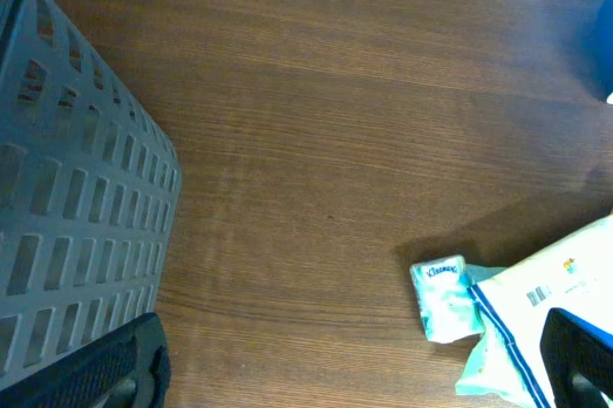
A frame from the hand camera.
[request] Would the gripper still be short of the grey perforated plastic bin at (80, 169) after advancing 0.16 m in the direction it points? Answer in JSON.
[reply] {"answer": false}
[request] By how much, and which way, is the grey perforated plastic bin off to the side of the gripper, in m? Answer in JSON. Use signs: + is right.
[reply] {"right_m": -0.151}
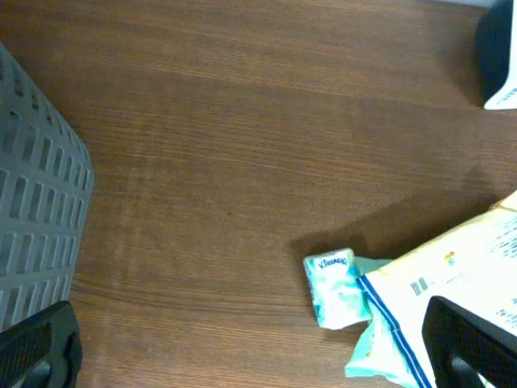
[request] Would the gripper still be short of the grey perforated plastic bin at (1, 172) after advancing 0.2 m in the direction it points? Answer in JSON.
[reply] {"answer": false}
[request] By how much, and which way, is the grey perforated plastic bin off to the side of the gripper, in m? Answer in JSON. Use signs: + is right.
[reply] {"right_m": -0.151}
